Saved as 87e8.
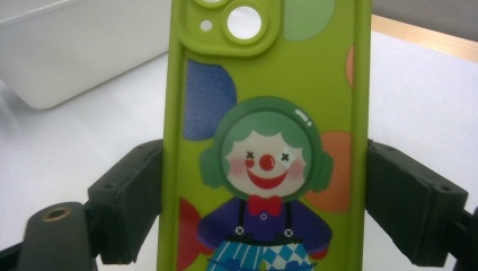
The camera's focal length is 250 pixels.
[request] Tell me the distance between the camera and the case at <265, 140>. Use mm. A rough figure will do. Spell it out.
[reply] Eighty-one millimetres
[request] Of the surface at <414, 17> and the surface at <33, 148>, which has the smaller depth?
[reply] The surface at <33, 148>
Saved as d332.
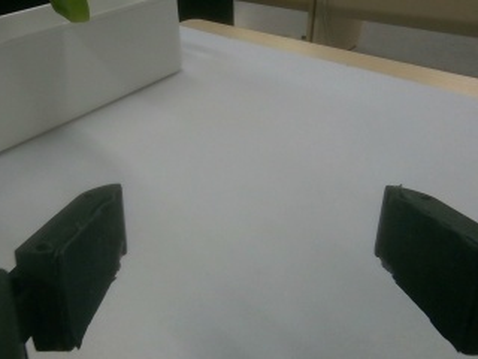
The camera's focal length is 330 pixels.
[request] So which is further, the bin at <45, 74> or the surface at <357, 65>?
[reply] The surface at <357, 65>
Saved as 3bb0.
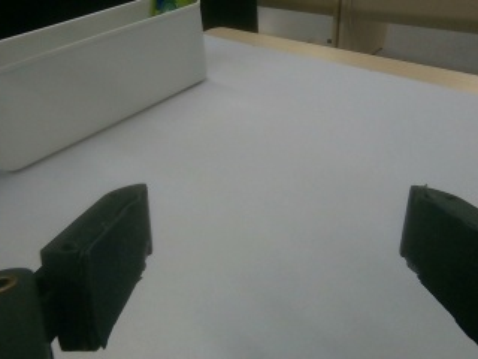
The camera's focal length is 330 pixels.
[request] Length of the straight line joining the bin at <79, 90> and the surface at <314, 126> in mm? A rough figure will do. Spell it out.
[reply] Two hundred thirty-four millimetres
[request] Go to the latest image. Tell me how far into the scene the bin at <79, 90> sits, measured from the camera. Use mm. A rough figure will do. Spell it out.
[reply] Three hundred twenty-one millimetres
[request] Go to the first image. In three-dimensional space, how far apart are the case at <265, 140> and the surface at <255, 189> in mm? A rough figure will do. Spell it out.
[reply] Sixteen millimetres
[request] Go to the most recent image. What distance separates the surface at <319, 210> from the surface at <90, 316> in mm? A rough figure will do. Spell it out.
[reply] One hundred ninety-three millimetres
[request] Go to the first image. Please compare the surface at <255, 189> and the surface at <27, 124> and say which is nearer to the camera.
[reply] The surface at <255, 189>
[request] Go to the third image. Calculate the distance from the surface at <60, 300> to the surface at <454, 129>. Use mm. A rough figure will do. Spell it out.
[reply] Three hundred thirty-three millimetres
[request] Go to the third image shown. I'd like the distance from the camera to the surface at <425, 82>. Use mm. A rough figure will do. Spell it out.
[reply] Three hundred sixty-one millimetres
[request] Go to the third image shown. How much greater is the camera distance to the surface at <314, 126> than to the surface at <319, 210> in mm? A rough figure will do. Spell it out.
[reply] Eighty-four millimetres
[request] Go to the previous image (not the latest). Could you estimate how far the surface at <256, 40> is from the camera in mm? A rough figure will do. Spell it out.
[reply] Five hundred thirty-two millimetres
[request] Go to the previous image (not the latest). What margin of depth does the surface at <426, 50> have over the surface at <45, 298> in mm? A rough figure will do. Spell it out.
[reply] Two thousand seven millimetres
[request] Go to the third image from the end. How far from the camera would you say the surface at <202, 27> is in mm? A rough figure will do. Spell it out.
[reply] Eighty-four millimetres
